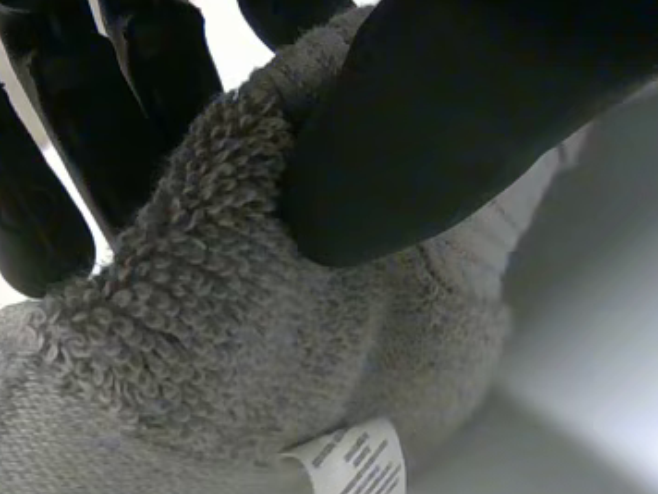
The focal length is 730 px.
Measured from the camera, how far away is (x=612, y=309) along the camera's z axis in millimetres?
239

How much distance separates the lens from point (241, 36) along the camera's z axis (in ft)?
1.894

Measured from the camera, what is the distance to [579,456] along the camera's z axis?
220 mm

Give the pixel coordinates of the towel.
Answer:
[204,374]

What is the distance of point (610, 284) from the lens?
247 mm
